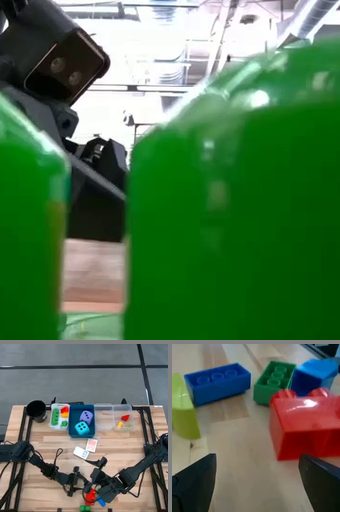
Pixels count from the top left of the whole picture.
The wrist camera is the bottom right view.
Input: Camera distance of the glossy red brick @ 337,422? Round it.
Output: 0.12 metres.
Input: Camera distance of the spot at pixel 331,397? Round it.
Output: 0.14 metres.
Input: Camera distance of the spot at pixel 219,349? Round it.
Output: 0.30 metres.
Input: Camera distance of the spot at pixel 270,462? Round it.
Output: 0.13 metres.
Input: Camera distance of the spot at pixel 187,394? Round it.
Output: 0.14 metres.
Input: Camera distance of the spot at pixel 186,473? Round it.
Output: 0.07 metres.
